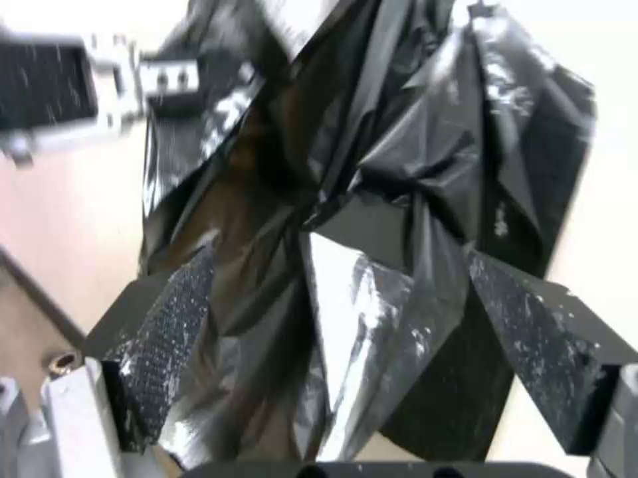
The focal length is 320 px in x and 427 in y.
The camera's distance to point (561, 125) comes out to 229 mm.
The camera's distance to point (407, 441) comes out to 346 mm.
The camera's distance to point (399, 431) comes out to 347 mm.
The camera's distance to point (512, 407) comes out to 340 mm.
